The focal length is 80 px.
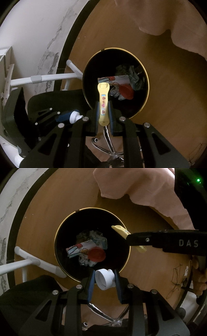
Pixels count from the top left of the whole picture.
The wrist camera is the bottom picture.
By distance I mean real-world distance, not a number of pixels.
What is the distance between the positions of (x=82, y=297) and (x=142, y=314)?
0.052 metres

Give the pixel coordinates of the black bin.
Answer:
[59, 240]

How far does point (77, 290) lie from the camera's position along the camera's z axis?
66 millimetres

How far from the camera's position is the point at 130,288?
0.066m

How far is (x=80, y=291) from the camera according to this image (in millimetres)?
68

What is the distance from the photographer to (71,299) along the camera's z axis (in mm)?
54

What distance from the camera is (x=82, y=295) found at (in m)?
0.064

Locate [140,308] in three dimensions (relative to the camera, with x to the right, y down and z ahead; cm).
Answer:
(2.8, 4.1, 4.3)

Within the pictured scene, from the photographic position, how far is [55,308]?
0.045 metres

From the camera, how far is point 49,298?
50mm

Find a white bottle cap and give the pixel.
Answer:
[104, 281]

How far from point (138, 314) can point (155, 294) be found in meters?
0.028

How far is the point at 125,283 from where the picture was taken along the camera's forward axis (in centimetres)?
8.0

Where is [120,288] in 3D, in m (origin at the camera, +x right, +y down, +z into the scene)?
(0.017, 0.035, 0.073)
